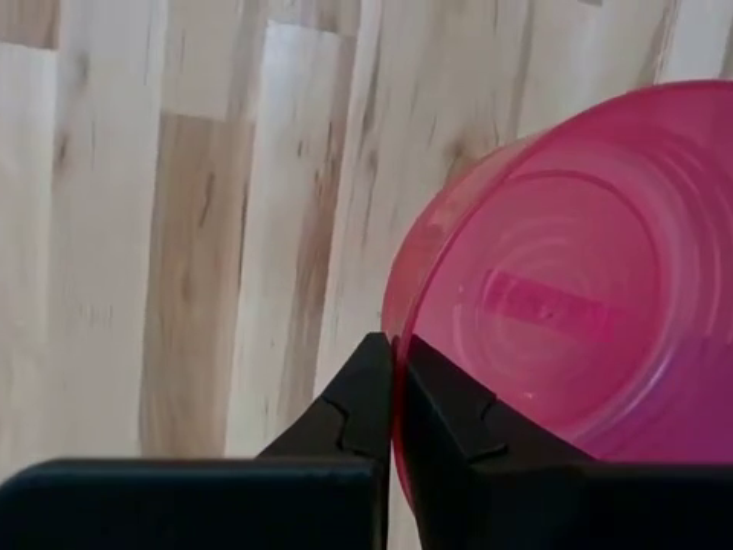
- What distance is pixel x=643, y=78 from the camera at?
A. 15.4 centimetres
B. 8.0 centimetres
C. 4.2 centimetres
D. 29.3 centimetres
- D
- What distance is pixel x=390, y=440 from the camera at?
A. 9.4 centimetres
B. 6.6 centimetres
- B
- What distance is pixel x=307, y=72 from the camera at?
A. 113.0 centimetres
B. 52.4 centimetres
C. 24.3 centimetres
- C
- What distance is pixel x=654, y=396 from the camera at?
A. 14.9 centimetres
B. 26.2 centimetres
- A
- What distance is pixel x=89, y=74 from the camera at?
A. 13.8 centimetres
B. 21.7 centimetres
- B
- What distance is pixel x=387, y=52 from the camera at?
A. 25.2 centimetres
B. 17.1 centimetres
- A
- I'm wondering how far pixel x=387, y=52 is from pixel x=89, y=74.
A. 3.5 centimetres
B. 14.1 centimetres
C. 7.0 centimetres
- B
